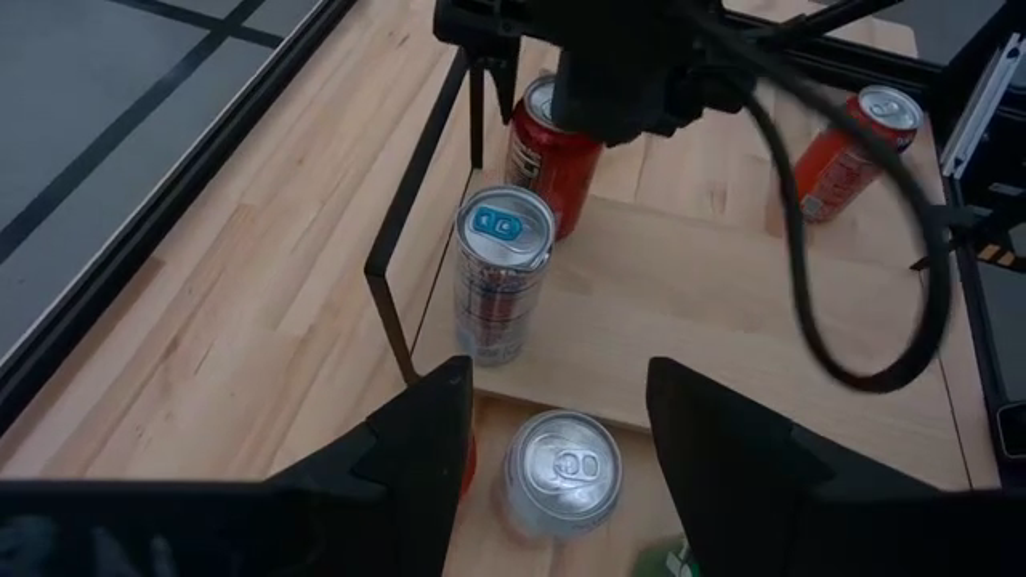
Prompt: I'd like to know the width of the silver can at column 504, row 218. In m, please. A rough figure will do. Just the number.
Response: 0.05

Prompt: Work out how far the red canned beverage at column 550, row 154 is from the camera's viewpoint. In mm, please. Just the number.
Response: 333

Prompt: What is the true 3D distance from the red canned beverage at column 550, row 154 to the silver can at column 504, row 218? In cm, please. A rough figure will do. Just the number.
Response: 8

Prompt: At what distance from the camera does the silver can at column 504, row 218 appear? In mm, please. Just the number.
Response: 271

